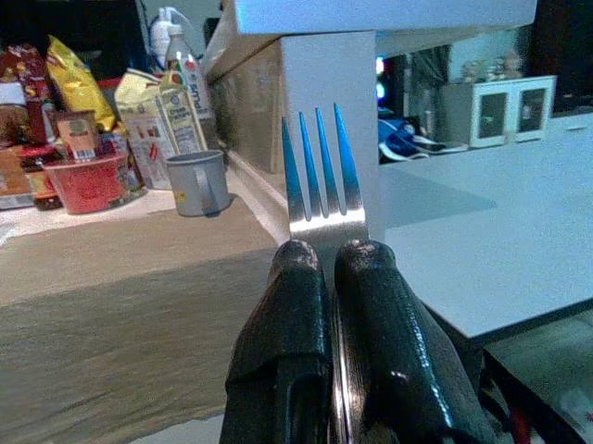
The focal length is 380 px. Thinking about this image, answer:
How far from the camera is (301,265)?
0.277ft

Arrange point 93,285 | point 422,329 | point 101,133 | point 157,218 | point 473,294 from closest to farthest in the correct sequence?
point 422,329 < point 93,285 < point 473,294 < point 157,218 < point 101,133

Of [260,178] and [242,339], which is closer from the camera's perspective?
[242,339]

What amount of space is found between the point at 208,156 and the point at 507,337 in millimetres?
425

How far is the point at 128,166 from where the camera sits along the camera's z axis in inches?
27.33

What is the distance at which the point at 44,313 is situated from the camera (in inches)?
13.55

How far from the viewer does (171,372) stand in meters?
0.413

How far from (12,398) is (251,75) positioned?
436mm

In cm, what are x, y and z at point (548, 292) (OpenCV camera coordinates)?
(26.7, 7.5, 40.8)

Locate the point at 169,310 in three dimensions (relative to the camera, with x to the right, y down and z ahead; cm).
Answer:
(-13.5, 8.8, 38.2)

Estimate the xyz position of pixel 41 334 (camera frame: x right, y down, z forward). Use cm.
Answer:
(-24.4, 10.3, 35.0)

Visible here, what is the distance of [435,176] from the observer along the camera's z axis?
89.5 centimetres

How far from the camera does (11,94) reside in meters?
0.625

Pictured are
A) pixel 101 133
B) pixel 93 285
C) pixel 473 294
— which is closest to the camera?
pixel 93 285

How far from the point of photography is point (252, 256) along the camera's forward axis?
390 mm

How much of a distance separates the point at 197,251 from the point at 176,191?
0.143 m

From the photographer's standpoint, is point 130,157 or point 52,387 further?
point 130,157

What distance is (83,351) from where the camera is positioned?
1.218 feet

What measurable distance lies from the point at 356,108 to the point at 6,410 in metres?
0.454

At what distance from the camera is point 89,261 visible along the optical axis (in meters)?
0.403

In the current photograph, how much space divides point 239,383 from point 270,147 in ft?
1.354

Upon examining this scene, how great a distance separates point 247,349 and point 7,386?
423 mm

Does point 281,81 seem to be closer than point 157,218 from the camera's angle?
Yes
